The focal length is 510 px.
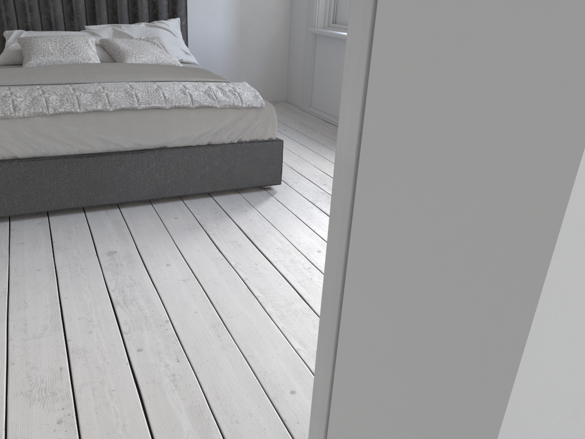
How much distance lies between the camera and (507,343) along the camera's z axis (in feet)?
1.21

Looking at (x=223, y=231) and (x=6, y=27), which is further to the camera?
(x=6, y=27)

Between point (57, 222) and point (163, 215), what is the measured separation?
0.51 meters

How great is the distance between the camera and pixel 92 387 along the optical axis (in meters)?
1.52

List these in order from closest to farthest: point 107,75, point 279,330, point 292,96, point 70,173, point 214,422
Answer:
point 214,422 < point 279,330 < point 70,173 < point 107,75 < point 292,96

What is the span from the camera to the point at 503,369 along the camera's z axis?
376 millimetres

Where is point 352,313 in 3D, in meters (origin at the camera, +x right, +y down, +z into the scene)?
(0.07, 0.11, 0.56)

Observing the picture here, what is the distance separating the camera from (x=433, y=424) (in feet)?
1.51

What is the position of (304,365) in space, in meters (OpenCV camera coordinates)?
(0.04, 0.49, 1.67)

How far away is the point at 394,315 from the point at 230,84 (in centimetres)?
273

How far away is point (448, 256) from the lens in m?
0.41

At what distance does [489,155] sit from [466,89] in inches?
2.1

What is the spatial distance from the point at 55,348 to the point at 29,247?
2.59ft

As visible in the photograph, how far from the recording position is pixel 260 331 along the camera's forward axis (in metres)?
1.82

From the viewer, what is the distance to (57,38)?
3.56m

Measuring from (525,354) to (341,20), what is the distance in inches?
191

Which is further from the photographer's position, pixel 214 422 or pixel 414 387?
pixel 214 422

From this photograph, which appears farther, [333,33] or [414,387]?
[333,33]

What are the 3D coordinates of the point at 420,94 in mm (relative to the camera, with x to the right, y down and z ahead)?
(106, -102, 417)

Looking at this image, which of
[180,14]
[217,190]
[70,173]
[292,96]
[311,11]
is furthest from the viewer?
[292,96]

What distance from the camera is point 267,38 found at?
535 cm

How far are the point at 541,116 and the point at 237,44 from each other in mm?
5259

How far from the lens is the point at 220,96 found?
280cm
